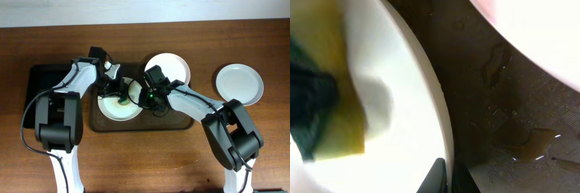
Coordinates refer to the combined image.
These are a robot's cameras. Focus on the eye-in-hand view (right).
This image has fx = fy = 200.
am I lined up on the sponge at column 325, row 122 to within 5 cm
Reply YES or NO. NO.
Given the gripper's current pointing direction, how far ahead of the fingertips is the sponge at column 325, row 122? Approximately 27 mm.
